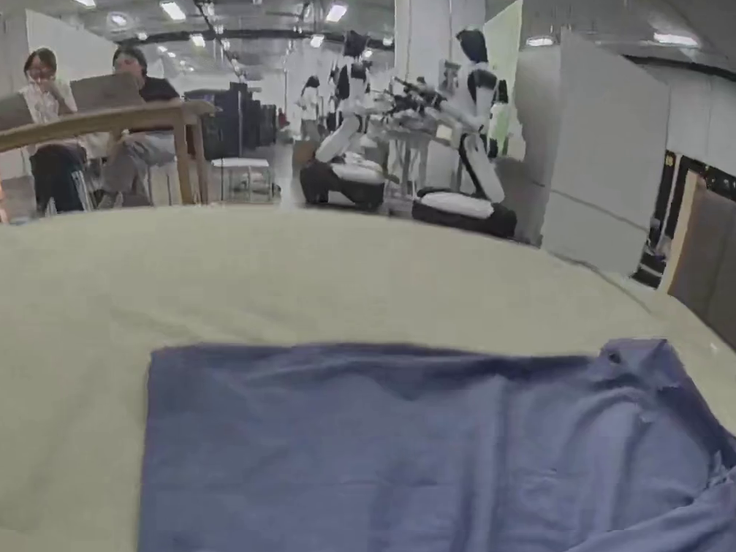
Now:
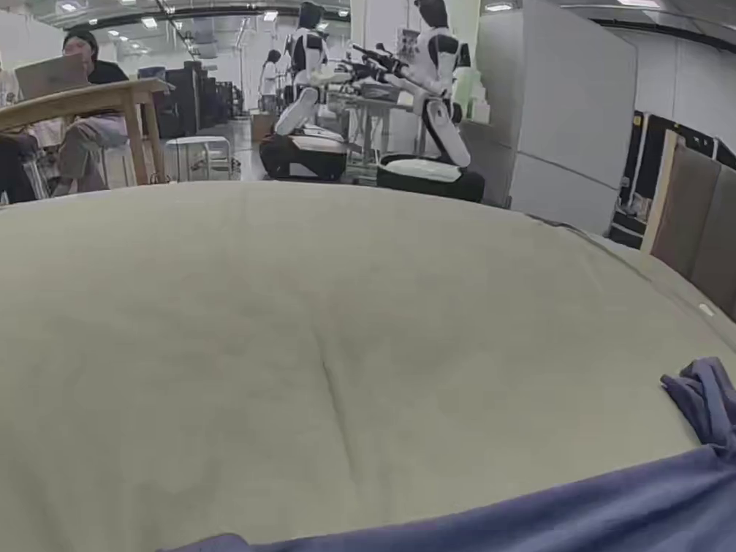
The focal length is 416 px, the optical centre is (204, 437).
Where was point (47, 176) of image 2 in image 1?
[93, 187]
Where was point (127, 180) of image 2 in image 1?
[171, 198]
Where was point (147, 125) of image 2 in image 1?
[193, 145]
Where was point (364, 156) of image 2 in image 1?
[402, 187]
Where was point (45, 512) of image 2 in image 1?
[113, 457]
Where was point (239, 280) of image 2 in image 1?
[275, 297]
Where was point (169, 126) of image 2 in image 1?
[213, 146]
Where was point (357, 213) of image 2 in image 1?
[383, 244]
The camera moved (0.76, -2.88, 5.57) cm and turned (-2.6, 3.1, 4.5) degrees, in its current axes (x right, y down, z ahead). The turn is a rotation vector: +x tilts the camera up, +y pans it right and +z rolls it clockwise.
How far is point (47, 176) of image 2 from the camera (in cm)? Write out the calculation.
Same point in image 1: (93, 187)
Lens distortion: too large to triangulate
Depth ≈ 197.3 cm
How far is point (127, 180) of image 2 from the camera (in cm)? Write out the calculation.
Same point in image 1: (171, 198)
Lens distortion: too large to triangulate
Depth ≈ 200.2 cm
